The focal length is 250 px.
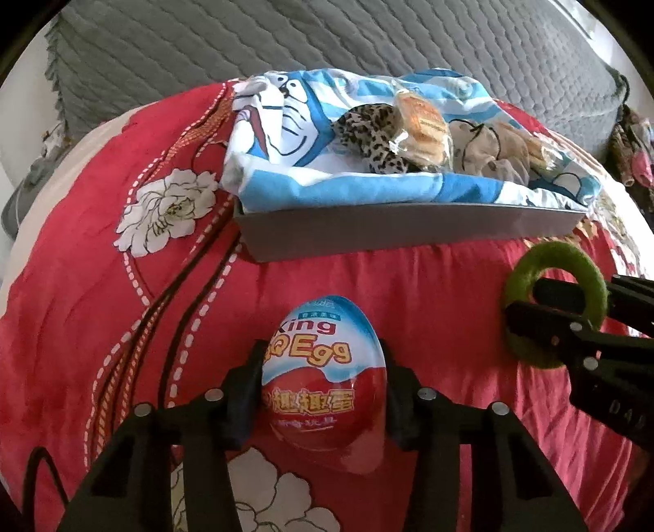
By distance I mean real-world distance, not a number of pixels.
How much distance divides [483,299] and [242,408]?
0.453 feet

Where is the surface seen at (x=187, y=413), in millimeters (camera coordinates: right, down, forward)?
(-43, 42, 64)

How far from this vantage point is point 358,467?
0.085 m

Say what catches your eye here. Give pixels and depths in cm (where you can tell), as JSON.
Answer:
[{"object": "bed", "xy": [102, 287]}, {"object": "toy egg", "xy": [323, 377], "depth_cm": 7.7}]

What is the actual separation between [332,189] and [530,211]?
0.146 m

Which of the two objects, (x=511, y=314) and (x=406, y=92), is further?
(x=406, y=92)

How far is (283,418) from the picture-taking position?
76mm

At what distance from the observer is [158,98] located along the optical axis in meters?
0.330

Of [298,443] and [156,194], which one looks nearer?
[298,443]

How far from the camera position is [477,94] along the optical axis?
0.703ft

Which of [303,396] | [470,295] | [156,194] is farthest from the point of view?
[156,194]

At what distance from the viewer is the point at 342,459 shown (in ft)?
0.271

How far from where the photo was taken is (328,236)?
12.8 centimetres

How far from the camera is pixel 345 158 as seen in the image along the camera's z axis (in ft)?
0.602

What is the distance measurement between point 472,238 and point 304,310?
0.412 ft

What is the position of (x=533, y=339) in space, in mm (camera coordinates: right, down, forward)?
(108, 30, 94)

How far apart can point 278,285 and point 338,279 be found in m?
0.033

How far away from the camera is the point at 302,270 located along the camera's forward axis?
140 mm
